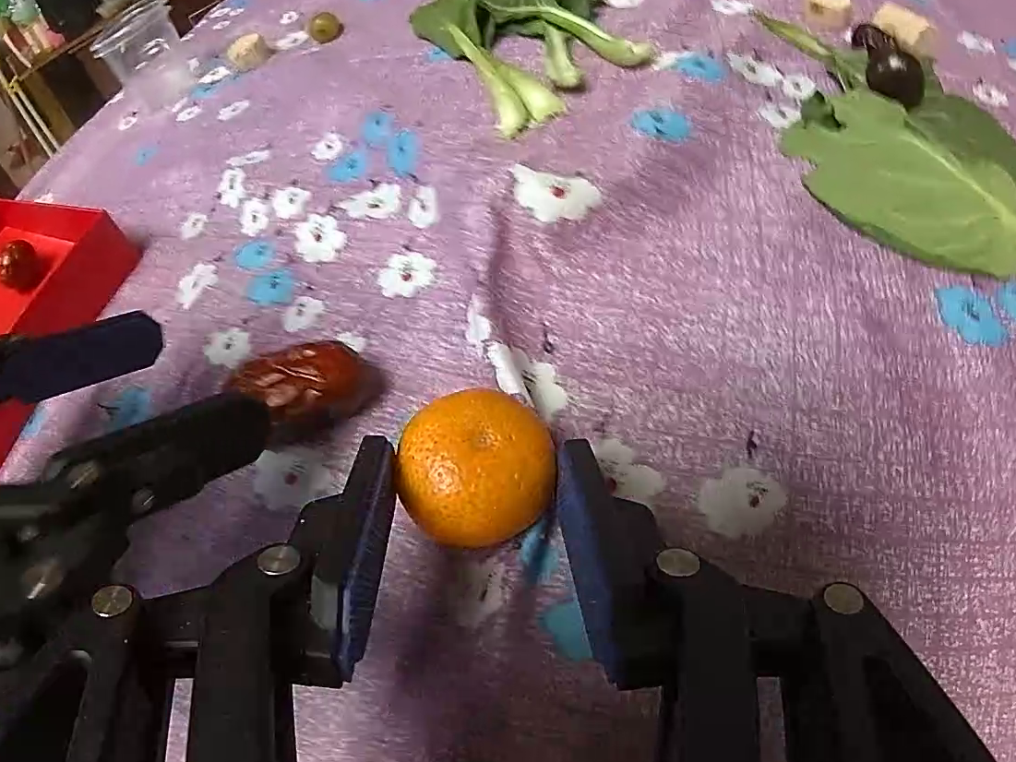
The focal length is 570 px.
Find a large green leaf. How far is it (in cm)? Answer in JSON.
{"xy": [884, 174], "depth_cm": 15.5}
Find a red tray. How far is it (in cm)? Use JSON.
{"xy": [89, 257], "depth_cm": 22.6}
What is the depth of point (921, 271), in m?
0.14
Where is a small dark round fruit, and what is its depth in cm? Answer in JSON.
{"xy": [894, 75], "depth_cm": 17.5}
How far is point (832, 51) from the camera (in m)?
0.21
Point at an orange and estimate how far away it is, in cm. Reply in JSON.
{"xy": [474, 461], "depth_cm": 10.9}
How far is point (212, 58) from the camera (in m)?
0.44
